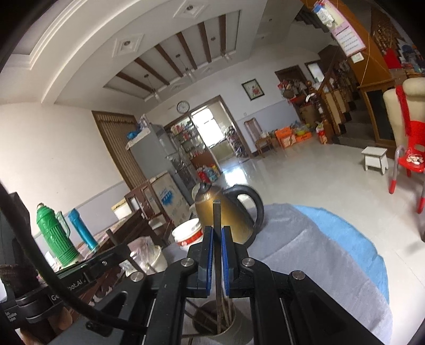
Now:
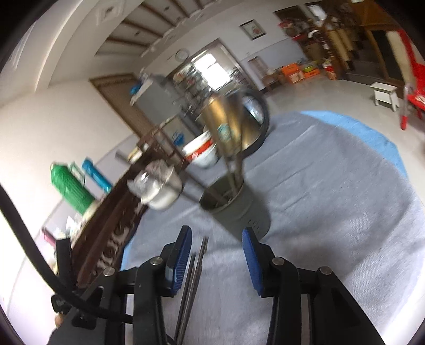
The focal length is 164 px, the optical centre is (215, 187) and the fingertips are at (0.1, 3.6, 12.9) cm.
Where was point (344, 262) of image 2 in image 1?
out of view
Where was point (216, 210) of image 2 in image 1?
[209, 336]
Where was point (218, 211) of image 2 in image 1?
[210, 335]
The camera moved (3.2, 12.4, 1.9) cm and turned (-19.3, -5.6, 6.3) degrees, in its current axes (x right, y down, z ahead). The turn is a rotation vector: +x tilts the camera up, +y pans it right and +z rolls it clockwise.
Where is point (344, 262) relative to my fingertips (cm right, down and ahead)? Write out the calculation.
Same point in image 1: out of view, so can't triangulate
Depth by eye ≈ 13.7 cm
Right of the camera ≈ 15.9 cm
Down from the camera ≈ 9.2 cm
From the fingertips = (right, down, depth) - fingertips = (15.9, 9.2, 13.7) - (0.1, 3.6, 12.9) = (15.8, 5.6, 0.8) cm
Between the fingers? no
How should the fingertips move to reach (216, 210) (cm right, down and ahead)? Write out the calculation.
Same point in image 1: (209, 336)
Lens distortion: too large to triangulate
Depth by eye ≈ 21.7 cm
Right of the camera = (x - centre x) · depth / focal length = (216 - 215) · 21.7 / 164 = 0.1 cm
Down from the camera = (y - centre y) · depth / focal length = (210 - 187) · 21.7 / 164 = 3.0 cm
From the fingertips = (right, down, depth) - fingertips = (0.1, 3.0, 21.7) - (0.1, 3.6, 12.9) = (0.0, -0.6, 8.8) cm
Between the fingers? no
